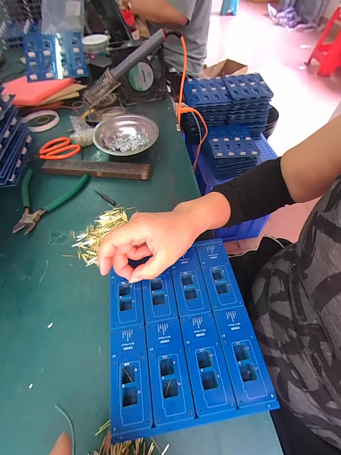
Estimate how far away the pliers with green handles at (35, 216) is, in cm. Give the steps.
Edges: (13, 233), (84, 174)
Real size: about 16.8 cm
Apparent size = sqrt((84 - 13)^2 + (233 - 174)^2) = 92 px
Focal length: about 210 px
Depth = focal length * real size / apparent size = 210 * 16.8 / 92 = 38.3 cm
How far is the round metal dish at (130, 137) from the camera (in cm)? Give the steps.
Edges: (92, 137), (159, 133)
Real size: about 13.9 cm
Apparent size = sqrt((159 - 92)^2 + (137 - 133)^2) = 67 px
Depth = focal length * real size / apparent size = 210 * 13.9 / 67 = 43.6 cm
